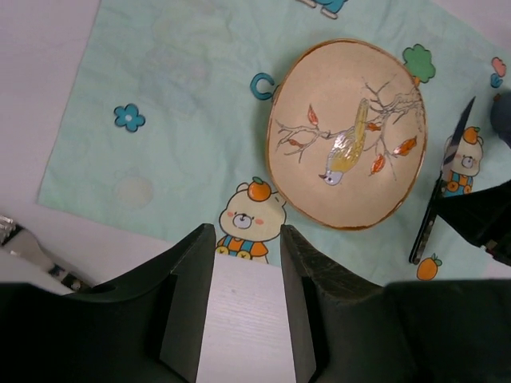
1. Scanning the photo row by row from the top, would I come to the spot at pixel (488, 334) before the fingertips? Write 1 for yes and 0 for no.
0
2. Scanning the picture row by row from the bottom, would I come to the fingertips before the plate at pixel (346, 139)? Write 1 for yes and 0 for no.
1
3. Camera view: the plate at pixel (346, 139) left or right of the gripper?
right
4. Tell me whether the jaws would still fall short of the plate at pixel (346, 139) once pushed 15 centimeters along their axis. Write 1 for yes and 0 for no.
1
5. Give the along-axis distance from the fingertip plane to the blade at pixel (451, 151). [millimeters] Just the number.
215
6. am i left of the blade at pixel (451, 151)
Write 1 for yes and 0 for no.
1
